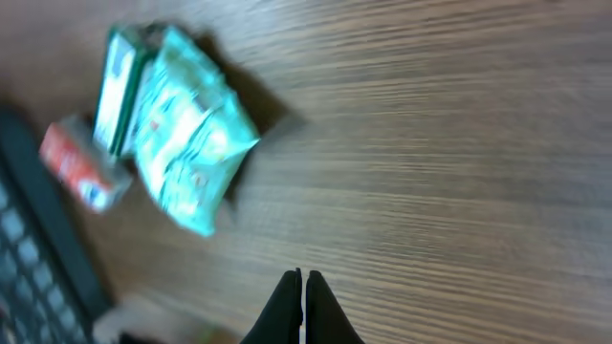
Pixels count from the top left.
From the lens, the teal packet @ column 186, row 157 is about 19.1 cm away.
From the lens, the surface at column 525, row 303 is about 17.5 cm away.
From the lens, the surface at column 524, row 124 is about 13.9 cm away.
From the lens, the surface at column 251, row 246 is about 25.2 cm away.
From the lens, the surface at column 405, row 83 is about 15.2 cm away.
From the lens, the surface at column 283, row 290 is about 7.7 cm away.
